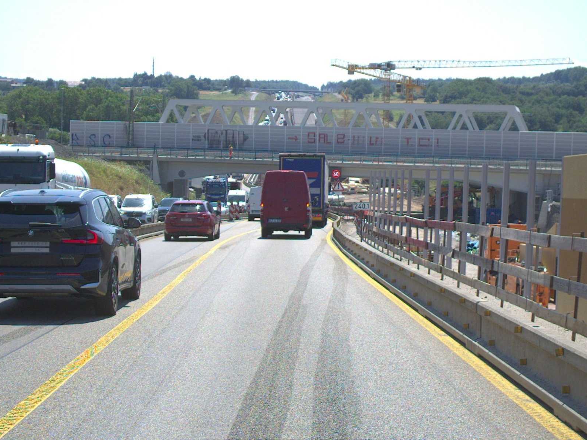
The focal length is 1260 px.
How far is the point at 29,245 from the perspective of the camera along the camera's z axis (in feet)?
47.5

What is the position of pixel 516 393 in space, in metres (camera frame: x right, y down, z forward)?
(1.79, 1.39, 10.15)

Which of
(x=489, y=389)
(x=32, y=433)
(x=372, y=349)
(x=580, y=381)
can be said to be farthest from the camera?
(x=372, y=349)

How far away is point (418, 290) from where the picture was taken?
18.9m

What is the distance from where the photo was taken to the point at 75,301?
1520cm

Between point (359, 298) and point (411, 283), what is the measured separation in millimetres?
991

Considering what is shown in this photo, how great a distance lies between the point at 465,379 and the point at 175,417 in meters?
3.11

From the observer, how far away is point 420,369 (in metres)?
11.4

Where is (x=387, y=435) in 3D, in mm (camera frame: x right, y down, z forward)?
(614, 1393, 8173)

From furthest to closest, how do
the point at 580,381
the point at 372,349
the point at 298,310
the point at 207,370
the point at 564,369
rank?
the point at 298,310 > the point at 372,349 > the point at 207,370 > the point at 564,369 > the point at 580,381

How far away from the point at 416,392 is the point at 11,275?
626 centimetres

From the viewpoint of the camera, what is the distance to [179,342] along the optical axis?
13.3 metres

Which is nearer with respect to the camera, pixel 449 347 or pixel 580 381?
pixel 580 381

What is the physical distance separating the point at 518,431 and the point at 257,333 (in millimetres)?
6214

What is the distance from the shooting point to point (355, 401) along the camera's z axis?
9.59 metres

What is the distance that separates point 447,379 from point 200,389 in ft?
7.22

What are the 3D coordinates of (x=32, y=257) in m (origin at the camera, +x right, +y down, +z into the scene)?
(-3.03, 0.43, 14.58)

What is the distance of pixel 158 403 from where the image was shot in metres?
9.47

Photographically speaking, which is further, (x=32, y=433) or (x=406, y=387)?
(x=406, y=387)

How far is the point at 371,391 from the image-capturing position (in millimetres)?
10210

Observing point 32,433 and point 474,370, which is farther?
point 474,370

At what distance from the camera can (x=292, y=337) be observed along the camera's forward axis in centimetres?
1396

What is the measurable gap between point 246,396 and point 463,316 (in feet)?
16.8
